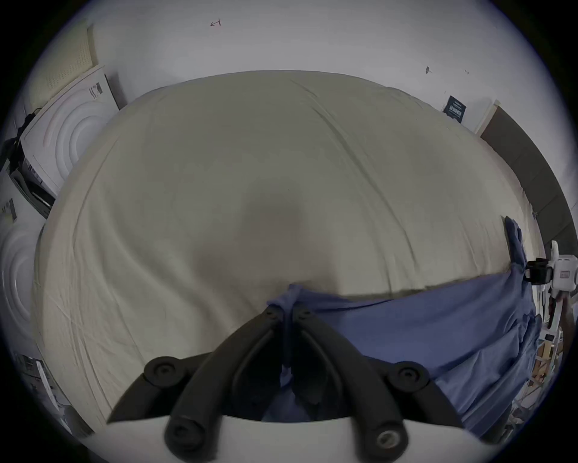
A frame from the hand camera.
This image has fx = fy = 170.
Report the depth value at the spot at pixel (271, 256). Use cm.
The z-distance from the camera to the spot at pixel (271, 256) is 12.5 centimetres.
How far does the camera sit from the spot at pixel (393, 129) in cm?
In camera coordinates, the spot at pixel (393, 129) has a depth of 23.7 centimetres.
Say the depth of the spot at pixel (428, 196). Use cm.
Seen from the camera, the spot at pixel (428, 196) lies at a depth of 16.3 centimetres.
